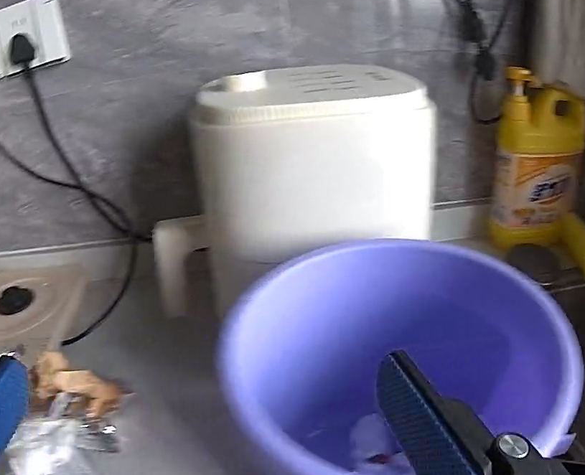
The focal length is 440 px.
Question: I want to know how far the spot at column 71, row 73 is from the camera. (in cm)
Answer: About 45 cm

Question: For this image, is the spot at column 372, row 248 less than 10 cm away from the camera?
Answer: No

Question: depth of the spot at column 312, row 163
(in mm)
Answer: About 307 mm

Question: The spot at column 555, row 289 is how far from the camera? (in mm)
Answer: About 503 mm

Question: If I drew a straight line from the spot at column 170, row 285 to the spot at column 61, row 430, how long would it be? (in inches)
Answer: About 8 in

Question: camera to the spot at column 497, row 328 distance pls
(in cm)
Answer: About 27 cm

